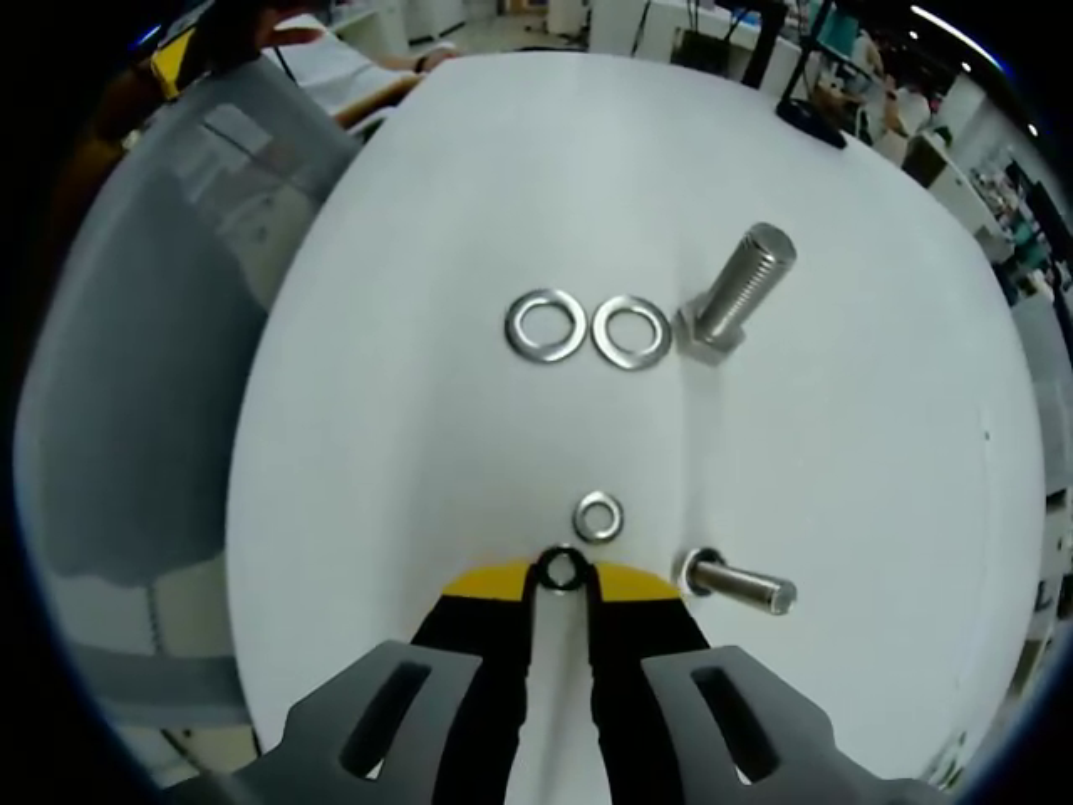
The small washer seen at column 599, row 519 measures 1.9 cm across.
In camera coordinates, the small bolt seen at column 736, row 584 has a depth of 8.2 cm.
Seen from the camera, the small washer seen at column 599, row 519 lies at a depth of 12.6 cm.
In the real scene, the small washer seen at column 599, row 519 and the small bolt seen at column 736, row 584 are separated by 5.7 cm, point to point.
